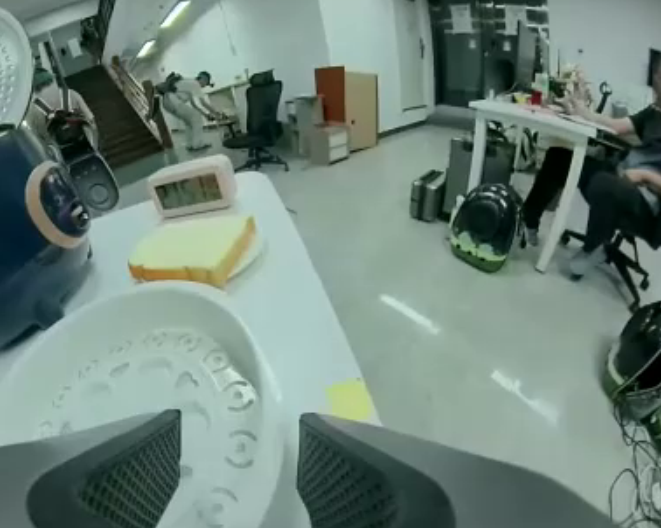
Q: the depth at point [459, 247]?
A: Roughly 1.440 m
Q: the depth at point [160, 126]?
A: Roughly 3.717 m
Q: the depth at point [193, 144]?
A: Roughly 3.400 m
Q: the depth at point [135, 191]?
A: Roughly 2.704 m
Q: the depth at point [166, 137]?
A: Roughly 3.827 m
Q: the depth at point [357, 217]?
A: Roughly 1.898 m
